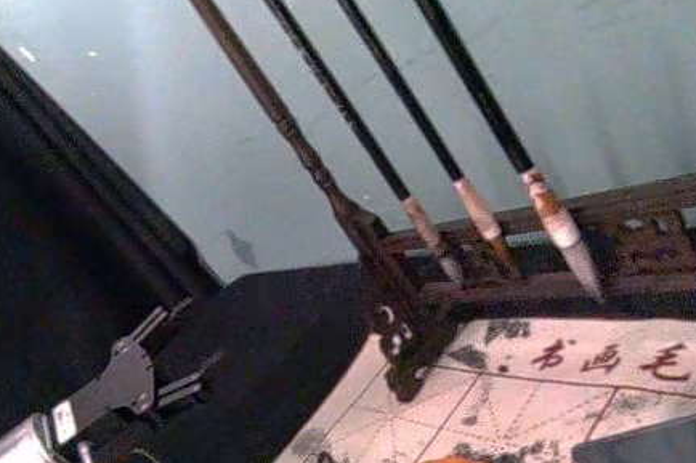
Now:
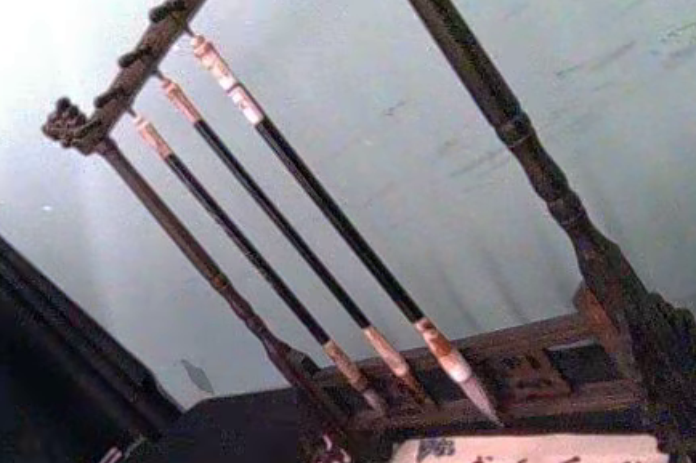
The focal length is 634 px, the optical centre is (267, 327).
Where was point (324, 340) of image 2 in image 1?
[404, 195]
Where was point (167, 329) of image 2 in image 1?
[214, 195]
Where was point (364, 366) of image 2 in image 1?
[447, 228]
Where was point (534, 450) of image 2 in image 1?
[629, 336]
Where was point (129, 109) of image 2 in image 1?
out of view
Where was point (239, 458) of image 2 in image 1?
[284, 333]
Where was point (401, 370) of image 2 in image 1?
[492, 234]
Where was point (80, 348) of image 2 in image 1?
[122, 213]
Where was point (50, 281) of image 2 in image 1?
[92, 139]
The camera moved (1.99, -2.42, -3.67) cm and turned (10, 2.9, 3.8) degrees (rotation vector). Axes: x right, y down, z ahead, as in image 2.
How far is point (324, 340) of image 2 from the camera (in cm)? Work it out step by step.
Same point in image 1: (404, 195)
Lens distortion: small
With the camera's turn undone = (404, 195) rotated by (-10, -2.9, -3.8) degrees = (363, 301)
Shift in x = 363 - 324 = 39 px
Pixels from centre = 363 - 267 = 96 px
Depth = (focal length * move right - pixels from centre * move ahead) / shift = (634 * 1.99 - 96 * (-3.67)) / 39 = (1261.66 - (-352.32)) / 39 = 1613.98 / 39 = 41.4 cm
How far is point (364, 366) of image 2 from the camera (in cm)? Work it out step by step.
Same point in image 1: (447, 228)
Lens distortion: small
With the camera's turn undone = (447, 228) rotated by (-10, -2.9, -3.8) degrees = (407, 330)
Shift in x = 407 - 364 = 43 px
Pixels from centre = 407 - 267 = 140 px
Depth = (focal length * move right - pixels from centre * move ahead) / shift = (634 * 1.99 - 140 * (-3.67)) / 43 = (1261.66 - (-513.8)) / 43 = 1775.46 / 43 = 41.3 cm
